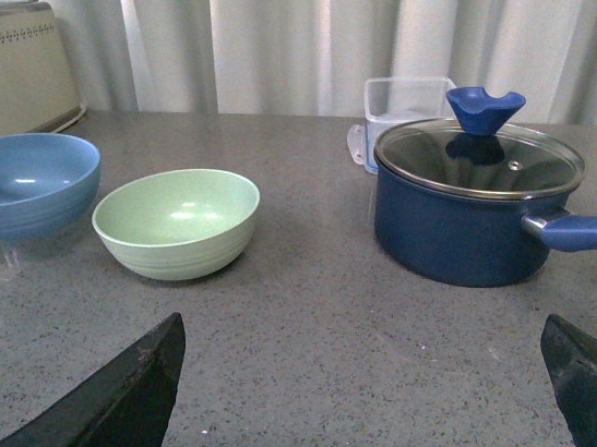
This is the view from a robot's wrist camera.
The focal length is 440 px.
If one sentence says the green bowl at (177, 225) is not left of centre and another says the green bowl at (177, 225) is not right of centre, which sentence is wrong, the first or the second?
the first
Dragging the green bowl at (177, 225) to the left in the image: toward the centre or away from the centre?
away from the centre
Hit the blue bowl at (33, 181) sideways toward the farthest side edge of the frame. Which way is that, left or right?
right
